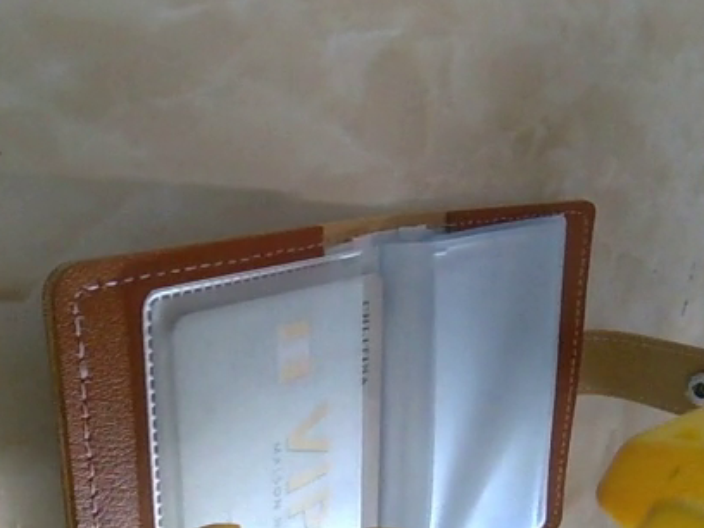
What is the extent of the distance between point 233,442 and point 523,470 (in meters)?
0.099

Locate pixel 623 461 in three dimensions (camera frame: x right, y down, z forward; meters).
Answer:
(0.053, 0.038, 0.133)

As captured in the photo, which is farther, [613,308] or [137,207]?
[613,308]

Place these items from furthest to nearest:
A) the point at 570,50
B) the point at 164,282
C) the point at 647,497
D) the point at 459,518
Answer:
1. the point at 570,50
2. the point at 459,518
3. the point at 647,497
4. the point at 164,282

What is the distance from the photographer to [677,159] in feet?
0.813

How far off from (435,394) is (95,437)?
0.079 meters

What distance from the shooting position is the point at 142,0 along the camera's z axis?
0.111 m

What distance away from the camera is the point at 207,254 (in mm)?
110

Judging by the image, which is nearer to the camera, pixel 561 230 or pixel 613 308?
pixel 561 230

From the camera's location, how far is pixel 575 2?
193 mm

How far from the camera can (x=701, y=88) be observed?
0.826 feet

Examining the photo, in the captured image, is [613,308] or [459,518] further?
[613,308]

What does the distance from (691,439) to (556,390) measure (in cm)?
5.8

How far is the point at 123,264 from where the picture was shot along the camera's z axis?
0.322 feet

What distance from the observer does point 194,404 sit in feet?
0.360

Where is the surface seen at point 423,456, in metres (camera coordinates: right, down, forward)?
(0.016, 0.044, 0.153)

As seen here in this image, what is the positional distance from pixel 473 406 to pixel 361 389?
1.41 inches

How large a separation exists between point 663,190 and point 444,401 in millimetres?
136

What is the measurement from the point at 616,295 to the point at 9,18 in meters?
0.198

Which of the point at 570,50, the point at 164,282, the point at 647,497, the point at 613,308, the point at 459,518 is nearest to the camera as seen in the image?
the point at 164,282

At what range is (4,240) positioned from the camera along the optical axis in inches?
3.94

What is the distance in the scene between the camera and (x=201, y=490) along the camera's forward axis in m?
0.113

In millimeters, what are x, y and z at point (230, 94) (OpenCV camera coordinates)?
(-22, -31, 124)
